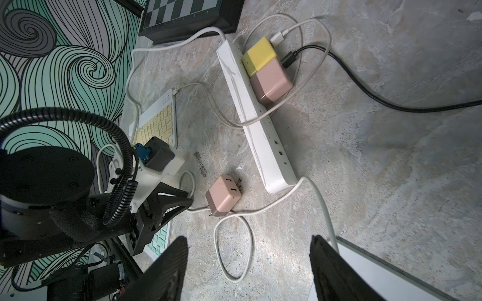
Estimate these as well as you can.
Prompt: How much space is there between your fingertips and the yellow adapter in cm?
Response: 22.2

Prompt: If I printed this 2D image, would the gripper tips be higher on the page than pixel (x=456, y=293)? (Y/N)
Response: Y.

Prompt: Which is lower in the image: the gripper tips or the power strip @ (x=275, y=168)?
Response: The gripper tips.

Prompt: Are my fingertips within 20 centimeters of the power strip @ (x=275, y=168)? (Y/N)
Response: Y.

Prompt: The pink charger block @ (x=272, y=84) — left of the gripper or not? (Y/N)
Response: N.

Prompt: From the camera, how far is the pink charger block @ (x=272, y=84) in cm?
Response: 21.7

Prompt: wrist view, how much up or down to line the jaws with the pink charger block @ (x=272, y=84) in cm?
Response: up 6.0

